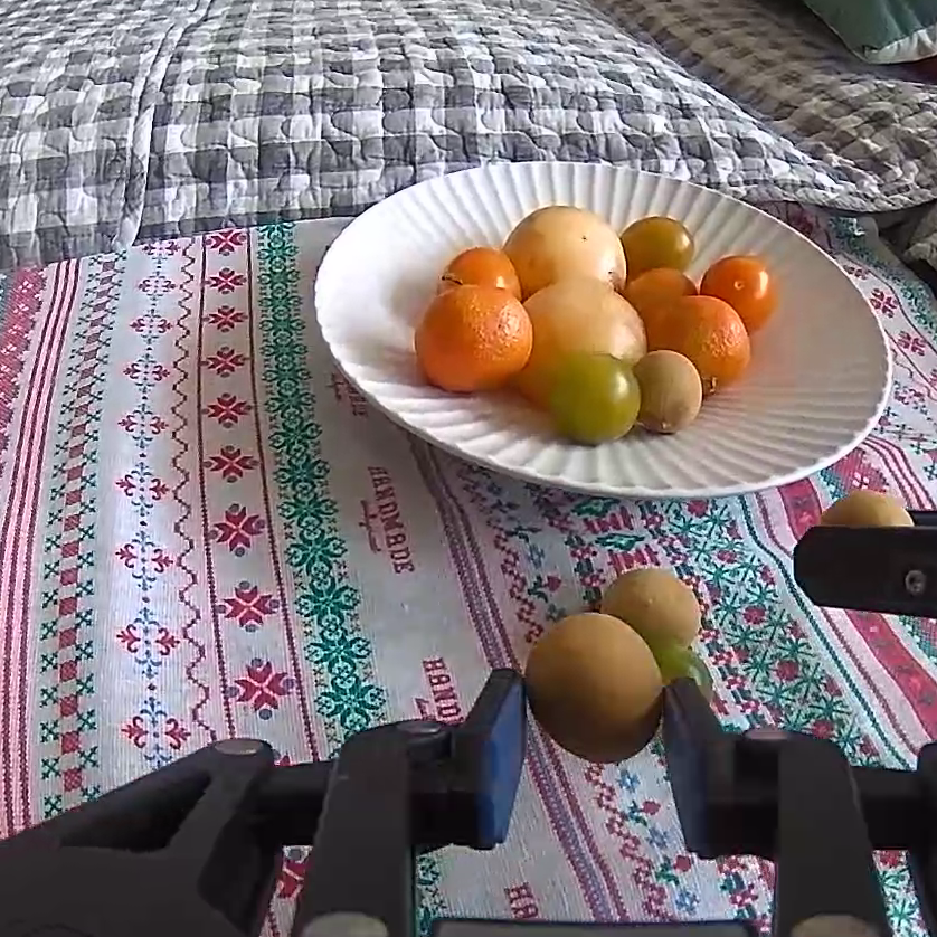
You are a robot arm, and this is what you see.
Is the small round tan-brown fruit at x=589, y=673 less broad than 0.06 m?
yes
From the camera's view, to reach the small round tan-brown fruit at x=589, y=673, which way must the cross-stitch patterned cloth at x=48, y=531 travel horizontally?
right
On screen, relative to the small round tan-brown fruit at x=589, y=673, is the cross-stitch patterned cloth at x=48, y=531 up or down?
up
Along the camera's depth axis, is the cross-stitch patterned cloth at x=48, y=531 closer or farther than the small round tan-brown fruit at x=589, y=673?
farther
